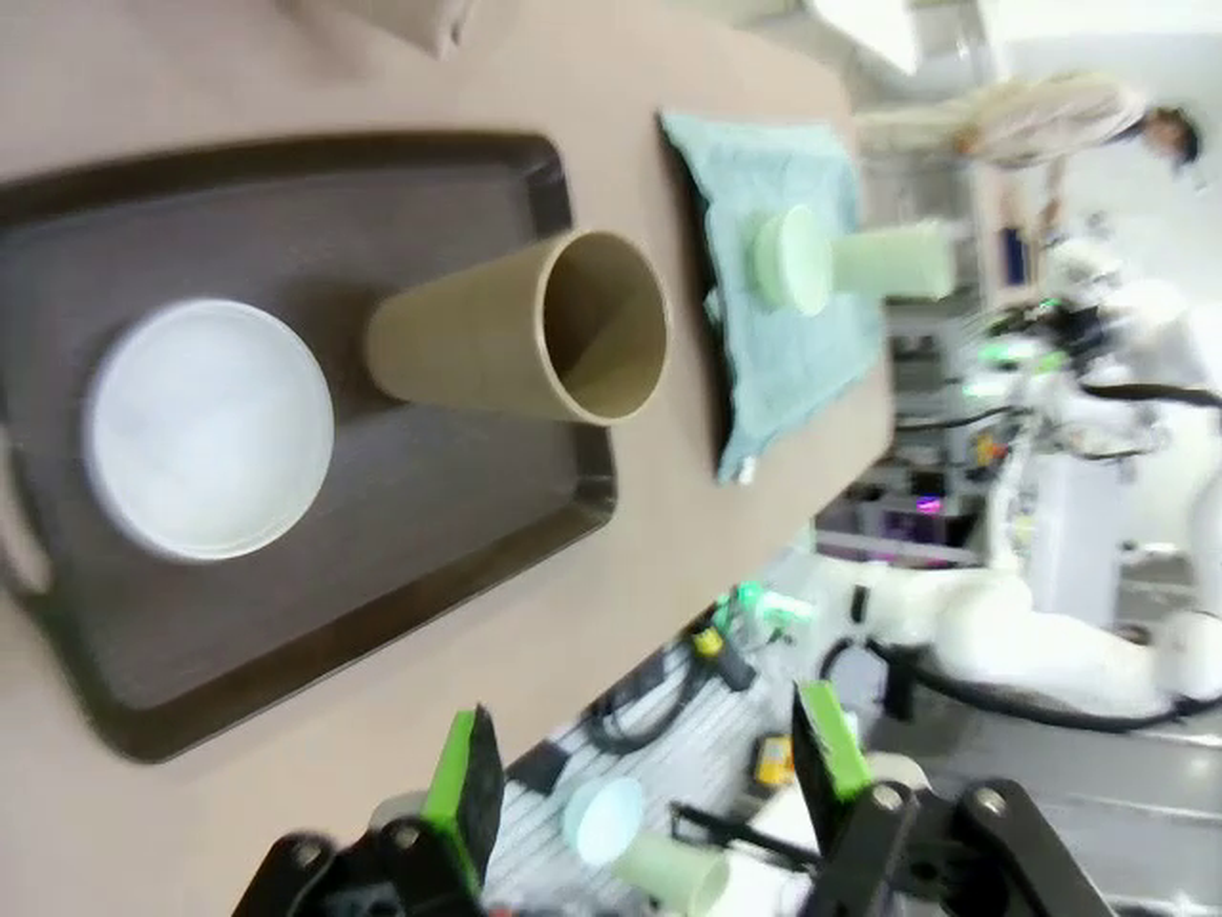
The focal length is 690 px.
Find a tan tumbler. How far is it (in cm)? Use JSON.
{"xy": [514, 350], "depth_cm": 29.0}
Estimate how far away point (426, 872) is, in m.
0.09
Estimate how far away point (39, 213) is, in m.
0.23
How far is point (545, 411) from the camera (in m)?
0.32
